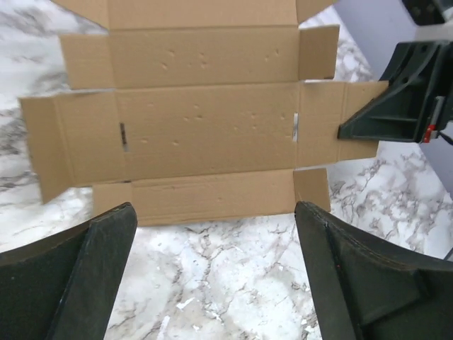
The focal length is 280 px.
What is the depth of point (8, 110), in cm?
27.3
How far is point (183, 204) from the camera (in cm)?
29.2
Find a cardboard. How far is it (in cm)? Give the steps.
Position in the image: (205, 129)
Edges: (23, 112), (353, 112)
Span in the image = 353 - 23 = 330 px
True span ≈ 30.9 cm
Depth = focal length * true span / span in the image = 280 * 30.9 / 330 = 26.2 cm
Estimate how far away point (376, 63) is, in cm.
66.8
